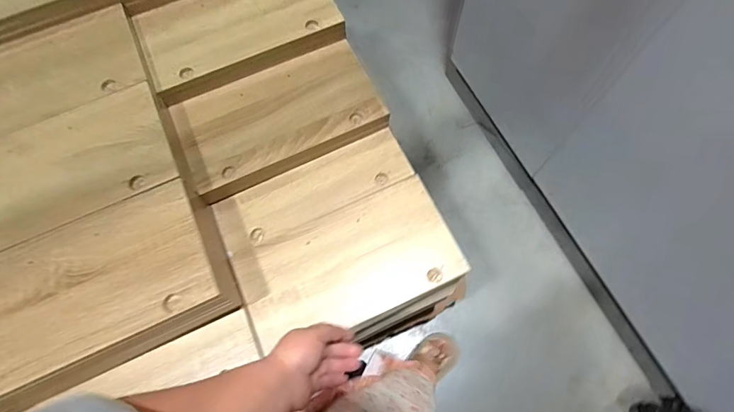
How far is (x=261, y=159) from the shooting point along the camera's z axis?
0.72m

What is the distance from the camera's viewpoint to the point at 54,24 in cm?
73.1

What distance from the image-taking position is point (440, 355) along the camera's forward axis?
1.07 metres

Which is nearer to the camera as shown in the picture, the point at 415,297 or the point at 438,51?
the point at 415,297

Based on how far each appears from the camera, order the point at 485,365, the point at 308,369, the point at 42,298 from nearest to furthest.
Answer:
the point at 308,369, the point at 42,298, the point at 485,365

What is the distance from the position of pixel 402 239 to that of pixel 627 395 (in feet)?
2.95

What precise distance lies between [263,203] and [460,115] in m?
0.94

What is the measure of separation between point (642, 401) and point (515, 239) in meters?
0.54

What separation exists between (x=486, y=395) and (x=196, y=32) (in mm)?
1179

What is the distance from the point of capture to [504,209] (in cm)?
128.6

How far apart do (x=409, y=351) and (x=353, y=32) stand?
3.880 feet

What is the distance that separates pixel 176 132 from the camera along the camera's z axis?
73.7 cm

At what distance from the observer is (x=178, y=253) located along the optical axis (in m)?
0.58

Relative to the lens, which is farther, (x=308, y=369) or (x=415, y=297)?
(x=415, y=297)

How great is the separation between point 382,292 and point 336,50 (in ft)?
1.54

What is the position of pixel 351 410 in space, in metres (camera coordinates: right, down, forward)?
(-0.018, 0.228, 0.445)

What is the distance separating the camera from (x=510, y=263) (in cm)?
124.0

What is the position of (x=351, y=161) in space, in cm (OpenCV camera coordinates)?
(-3.0, -8.3, 74.5)

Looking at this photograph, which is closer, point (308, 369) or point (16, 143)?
point (308, 369)

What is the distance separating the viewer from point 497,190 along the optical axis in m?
1.31

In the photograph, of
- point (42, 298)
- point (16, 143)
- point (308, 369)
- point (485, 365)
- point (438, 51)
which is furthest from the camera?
point (438, 51)

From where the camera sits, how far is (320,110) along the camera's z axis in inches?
28.96

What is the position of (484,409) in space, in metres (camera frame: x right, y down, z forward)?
(0.338, 0.583, 1.142)
